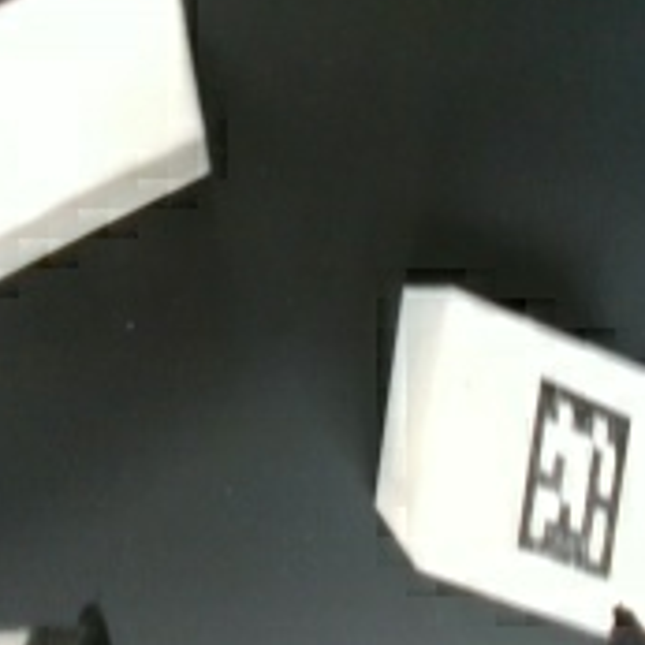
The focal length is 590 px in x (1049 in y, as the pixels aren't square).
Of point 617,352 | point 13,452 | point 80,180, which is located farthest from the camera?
point 617,352

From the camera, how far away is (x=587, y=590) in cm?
11.6

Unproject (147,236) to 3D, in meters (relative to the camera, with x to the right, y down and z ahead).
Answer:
(-0.039, -0.011, 0.131)

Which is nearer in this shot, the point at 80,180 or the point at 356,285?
the point at 80,180

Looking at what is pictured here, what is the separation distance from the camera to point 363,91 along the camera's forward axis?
13.8 cm

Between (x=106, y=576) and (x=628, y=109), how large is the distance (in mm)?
140

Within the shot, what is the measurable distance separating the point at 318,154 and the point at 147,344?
1.80 inches

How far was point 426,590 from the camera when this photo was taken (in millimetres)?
142

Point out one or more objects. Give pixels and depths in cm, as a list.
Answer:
- small tagged block [553,464]: 11.4 cm

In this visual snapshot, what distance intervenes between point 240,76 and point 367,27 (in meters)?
0.030

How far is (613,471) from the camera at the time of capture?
0.116m

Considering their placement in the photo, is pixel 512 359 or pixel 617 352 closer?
pixel 512 359

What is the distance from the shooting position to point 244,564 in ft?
0.443

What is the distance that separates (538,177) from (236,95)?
7.3 centimetres

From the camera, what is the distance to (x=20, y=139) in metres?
0.098

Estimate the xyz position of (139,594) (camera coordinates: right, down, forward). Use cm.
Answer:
(-4.1, 3.4, 13.2)

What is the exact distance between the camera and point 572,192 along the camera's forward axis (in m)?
0.146

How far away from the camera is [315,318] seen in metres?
0.137
